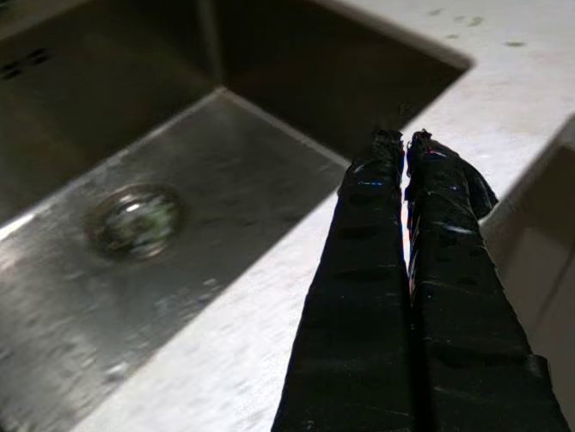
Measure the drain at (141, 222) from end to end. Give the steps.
Physical span ≈ 10.8 cm
Opposite edges: (89, 222), (179, 222)
Span in the image = 179 - 89 = 90 px
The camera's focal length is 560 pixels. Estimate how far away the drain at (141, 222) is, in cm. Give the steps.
Depth = focal length * physical span / span in the image = 560 * 10.8 / 90 = 67.2 cm
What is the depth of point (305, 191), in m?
0.69
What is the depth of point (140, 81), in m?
0.71
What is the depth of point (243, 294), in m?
0.35
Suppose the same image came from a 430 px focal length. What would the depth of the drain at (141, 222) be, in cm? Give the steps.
Depth = focal length * physical span / span in the image = 430 * 10.8 / 90 = 51.6 cm
